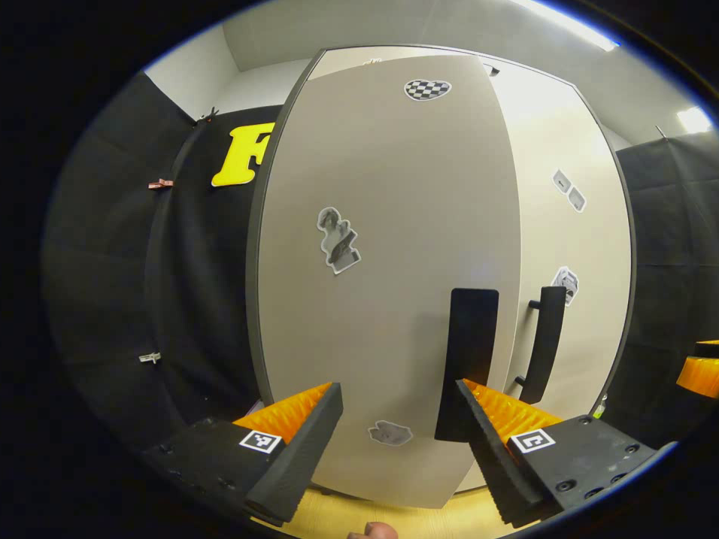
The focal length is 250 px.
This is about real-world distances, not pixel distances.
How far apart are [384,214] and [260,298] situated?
178mm

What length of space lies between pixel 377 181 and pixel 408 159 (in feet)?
0.118

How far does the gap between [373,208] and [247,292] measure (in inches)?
7.37

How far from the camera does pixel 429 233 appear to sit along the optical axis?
17.9 cm

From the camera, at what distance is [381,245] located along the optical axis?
0.199m

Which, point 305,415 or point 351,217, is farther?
point 351,217

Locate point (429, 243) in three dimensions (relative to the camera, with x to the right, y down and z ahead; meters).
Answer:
(0.054, -0.023, 0.179)

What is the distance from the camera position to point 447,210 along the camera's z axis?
0.564 feet

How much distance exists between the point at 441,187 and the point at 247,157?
0.956 m

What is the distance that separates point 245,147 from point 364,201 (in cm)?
94.4

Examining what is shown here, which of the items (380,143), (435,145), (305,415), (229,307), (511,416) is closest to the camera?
(511,416)

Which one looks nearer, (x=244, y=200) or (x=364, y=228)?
(x=364, y=228)

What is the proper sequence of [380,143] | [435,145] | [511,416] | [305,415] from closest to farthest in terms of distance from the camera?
1. [511,416]
2. [305,415]
3. [435,145]
4. [380,143]

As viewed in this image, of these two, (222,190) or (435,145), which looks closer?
(435,145)

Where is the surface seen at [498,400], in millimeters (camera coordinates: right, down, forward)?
(70, 80, 93)

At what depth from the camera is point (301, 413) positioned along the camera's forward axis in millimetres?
101

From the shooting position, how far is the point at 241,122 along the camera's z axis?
80.9 centimetres

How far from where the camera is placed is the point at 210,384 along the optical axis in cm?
73.1

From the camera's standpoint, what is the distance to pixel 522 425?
0.064 metres

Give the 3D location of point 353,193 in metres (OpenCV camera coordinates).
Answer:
(-0.007, -0.079, 0.212)

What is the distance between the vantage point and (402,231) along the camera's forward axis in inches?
7.47

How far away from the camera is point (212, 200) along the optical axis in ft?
2.604

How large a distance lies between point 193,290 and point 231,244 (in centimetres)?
25.3
